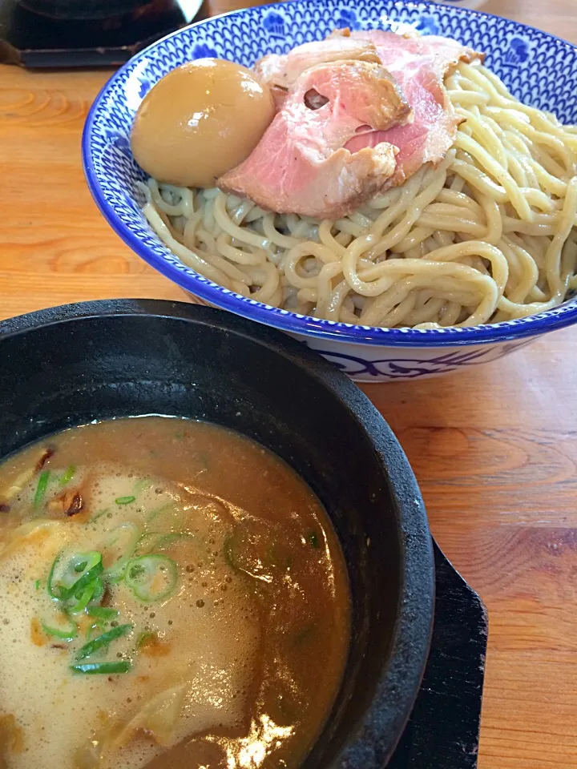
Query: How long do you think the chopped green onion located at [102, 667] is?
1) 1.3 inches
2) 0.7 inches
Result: 2
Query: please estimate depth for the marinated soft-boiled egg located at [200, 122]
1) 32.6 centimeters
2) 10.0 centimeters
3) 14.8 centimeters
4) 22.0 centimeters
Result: 1
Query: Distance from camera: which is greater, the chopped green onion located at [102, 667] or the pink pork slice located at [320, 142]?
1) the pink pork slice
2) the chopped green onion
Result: 1
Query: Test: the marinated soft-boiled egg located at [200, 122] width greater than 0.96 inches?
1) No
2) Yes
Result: 2
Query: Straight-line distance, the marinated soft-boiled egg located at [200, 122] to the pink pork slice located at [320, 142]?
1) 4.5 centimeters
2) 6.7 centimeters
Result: 1
